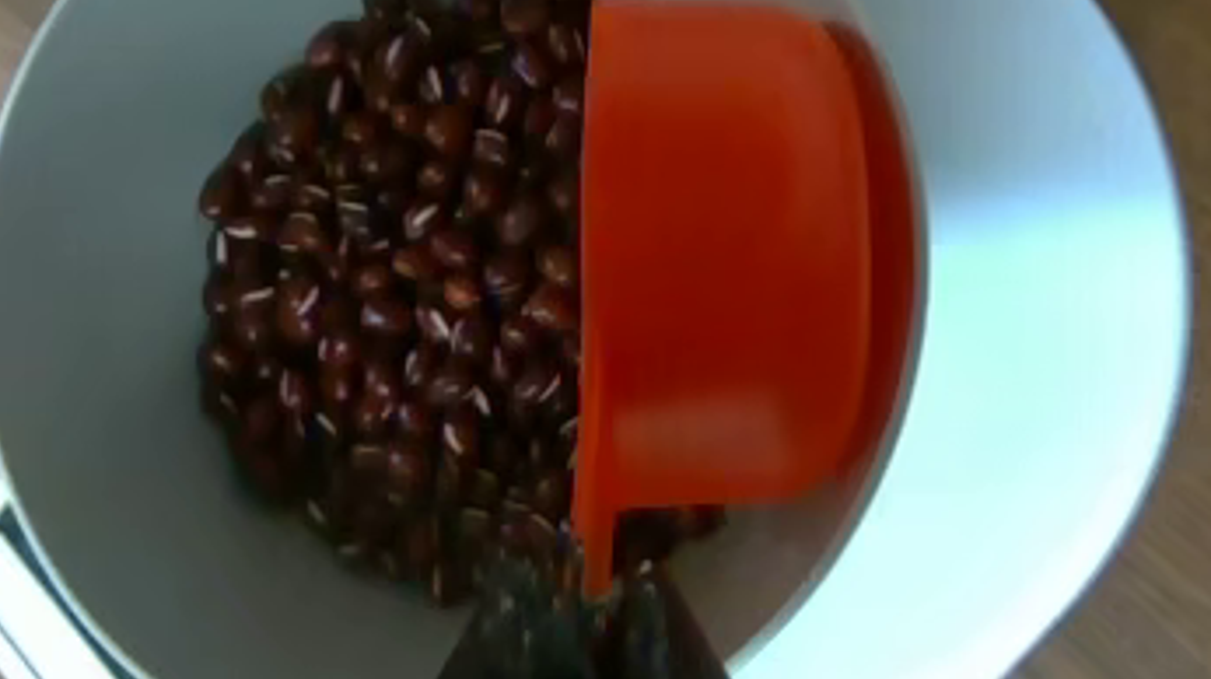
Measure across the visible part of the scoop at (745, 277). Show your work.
Real size ≈ 5.2 cm
Edge pixels: (741, 501), (751, 4)
Size in pixels = sqrt((751 - 741)^2 + (501 - 4)^2) = 497 px
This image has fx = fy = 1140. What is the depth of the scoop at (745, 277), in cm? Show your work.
Distance from the camera = focal length * real size / size in pixels = 1140 * 5.2 / 497 = 11.9 cm
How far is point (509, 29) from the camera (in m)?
0.167
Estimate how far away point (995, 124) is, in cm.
16.5
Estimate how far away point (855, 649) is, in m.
0.168
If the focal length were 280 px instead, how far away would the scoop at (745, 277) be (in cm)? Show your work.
Distance from the camera = focal length * real size / size in pixels = 280 * 5.2 / 497 = 2.9 cm
